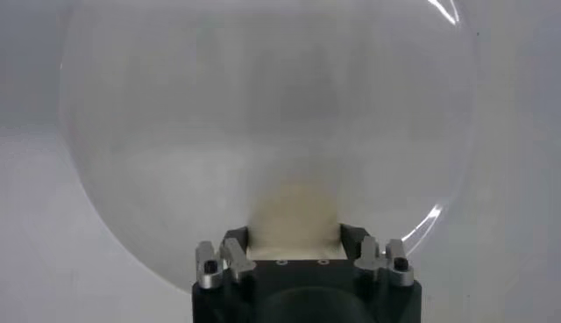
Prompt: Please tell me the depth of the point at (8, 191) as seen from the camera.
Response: 21.8 cm

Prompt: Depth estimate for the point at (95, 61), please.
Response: 19.7 cm

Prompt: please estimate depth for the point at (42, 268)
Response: 22.8 cm

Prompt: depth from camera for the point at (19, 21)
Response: 20.7 cm

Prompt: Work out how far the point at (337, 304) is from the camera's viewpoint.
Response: 13.1 cm

